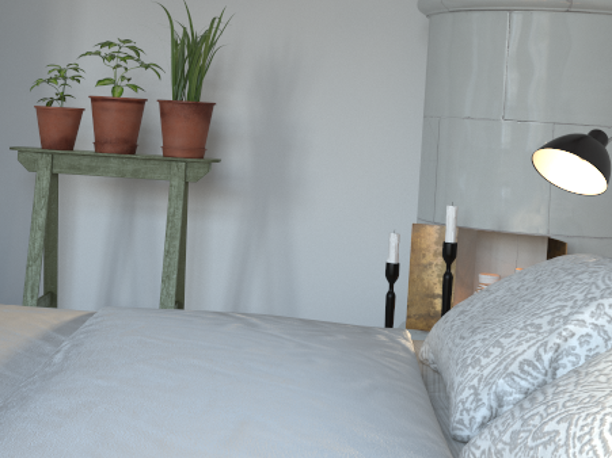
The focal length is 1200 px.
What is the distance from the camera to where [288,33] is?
4182 millimetres

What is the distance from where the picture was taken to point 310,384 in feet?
4.72

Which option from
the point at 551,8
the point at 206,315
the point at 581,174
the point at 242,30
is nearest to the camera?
the point at 206,315

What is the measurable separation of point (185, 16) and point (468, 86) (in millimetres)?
1161

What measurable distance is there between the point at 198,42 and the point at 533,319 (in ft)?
7.39

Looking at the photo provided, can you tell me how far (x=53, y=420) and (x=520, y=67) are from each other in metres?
2.45

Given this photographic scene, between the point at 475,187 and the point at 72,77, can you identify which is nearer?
the point at 475,187

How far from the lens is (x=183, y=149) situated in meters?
3.70

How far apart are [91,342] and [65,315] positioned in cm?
55

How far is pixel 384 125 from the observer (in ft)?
13.8

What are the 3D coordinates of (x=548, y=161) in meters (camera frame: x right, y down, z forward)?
(0.50, -0.14, 2.54)

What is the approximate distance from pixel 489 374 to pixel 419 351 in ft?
1.46

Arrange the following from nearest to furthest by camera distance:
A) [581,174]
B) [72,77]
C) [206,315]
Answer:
[206,315]
[581,174]
[72,77]

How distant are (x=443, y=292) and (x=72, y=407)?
2116 mm

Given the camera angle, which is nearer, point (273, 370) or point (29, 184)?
point (273, 370)

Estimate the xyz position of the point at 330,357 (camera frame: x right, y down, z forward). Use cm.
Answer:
(3, 17, 163)

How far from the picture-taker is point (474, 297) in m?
1.90

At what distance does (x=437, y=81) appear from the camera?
3.64 meters

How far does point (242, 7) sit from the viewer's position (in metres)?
4.18

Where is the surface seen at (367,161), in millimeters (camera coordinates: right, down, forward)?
(211, -235, 4222)

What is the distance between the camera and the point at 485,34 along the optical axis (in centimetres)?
348

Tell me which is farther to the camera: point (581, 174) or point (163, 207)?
point (163, 207)

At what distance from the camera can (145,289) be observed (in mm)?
4273
